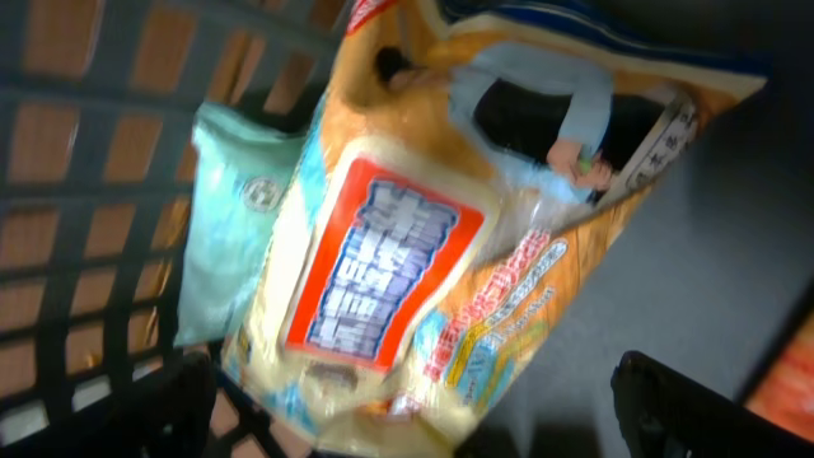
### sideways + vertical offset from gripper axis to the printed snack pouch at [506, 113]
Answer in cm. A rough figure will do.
right by 3 cm, up by 5 cm

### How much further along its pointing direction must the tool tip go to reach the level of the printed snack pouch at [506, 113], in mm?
48 mm

